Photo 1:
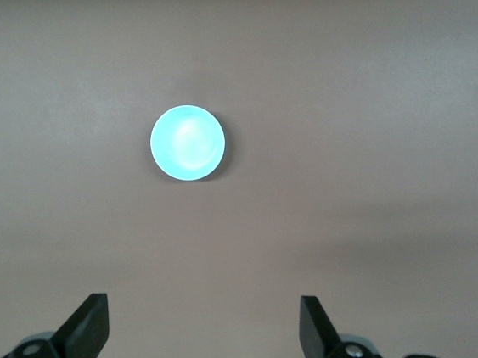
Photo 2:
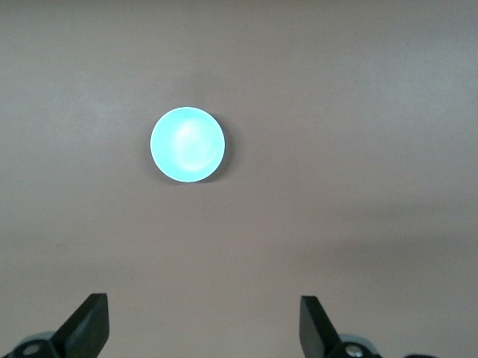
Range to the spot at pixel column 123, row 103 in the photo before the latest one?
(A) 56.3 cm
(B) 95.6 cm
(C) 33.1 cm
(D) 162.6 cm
A
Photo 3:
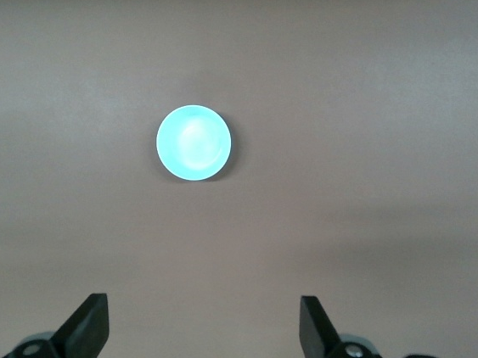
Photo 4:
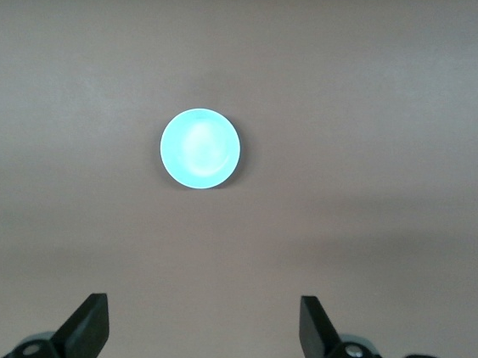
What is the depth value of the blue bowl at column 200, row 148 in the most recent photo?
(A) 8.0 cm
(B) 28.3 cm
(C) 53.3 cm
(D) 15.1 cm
C
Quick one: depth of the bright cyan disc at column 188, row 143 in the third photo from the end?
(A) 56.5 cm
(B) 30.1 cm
A
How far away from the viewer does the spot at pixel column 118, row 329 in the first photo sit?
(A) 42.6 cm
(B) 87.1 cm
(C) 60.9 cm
C
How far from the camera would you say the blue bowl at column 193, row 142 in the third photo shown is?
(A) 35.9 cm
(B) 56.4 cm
B
